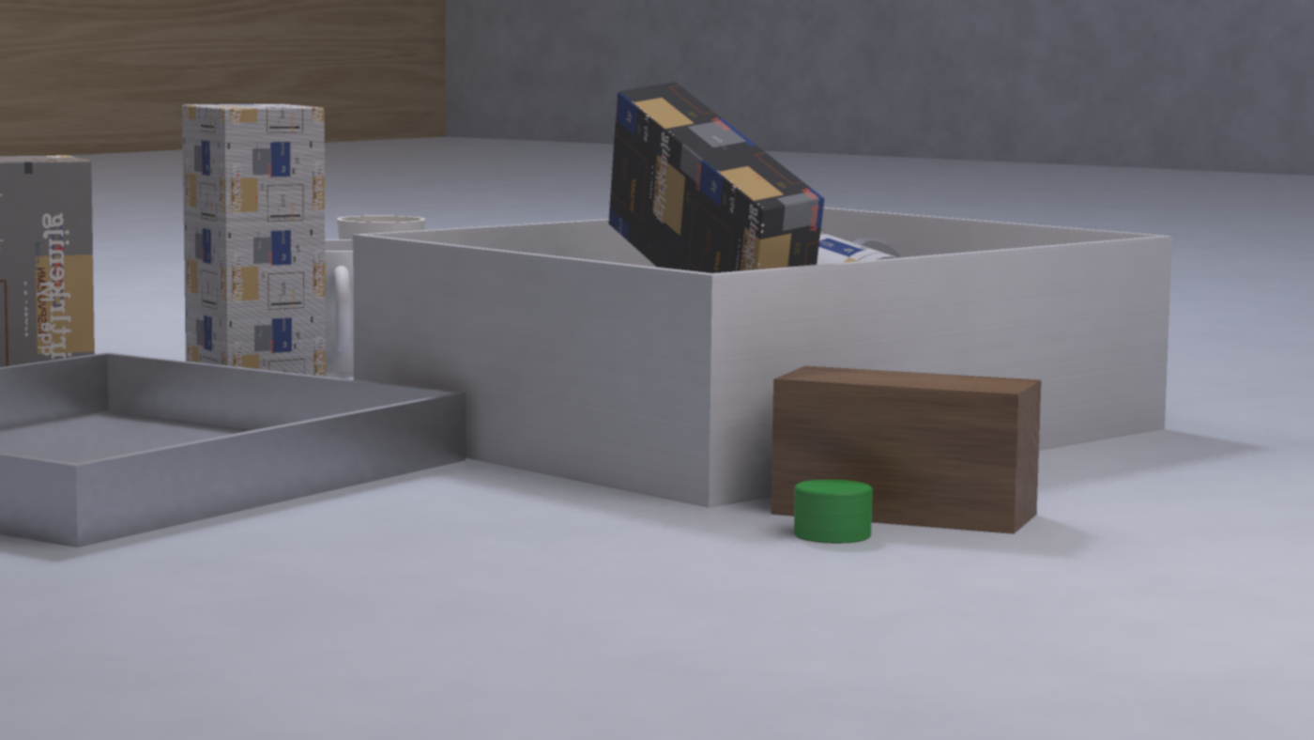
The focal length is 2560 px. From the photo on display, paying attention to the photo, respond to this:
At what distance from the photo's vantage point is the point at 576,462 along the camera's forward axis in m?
1.38

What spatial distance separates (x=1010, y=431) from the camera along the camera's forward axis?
124.9cm

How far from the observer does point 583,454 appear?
1.38 m

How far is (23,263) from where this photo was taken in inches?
63.17

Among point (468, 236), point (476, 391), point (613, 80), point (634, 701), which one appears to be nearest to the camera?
point (634, 701)

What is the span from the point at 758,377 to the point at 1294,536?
0.28 m

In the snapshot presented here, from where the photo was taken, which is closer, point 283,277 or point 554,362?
point 554,362

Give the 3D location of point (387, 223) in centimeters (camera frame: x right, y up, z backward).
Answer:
(-20.0, 10.8, -189.4)

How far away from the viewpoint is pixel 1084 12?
4.52m

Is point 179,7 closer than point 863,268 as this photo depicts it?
No

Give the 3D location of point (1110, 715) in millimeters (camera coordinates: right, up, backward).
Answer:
(165, -125, -929)

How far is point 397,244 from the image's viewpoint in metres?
1.48

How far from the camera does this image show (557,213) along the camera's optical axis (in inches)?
129.00

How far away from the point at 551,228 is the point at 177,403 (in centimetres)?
25.6

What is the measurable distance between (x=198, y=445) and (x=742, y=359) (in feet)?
0.92

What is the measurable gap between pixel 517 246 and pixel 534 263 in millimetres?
201

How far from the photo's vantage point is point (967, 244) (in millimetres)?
1683
